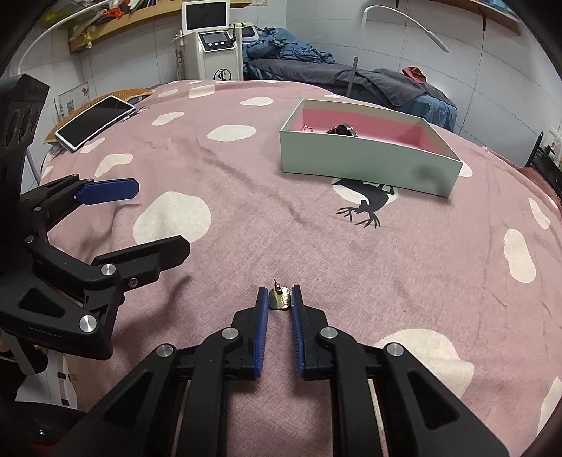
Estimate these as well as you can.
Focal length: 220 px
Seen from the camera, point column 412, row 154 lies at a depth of 17 centimeters.
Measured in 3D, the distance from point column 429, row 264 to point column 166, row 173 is 27 centimeters.
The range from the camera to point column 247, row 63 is 142 centimeters.
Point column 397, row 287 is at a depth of 12 centimeters.
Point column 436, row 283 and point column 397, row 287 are 3 centimeters apart.
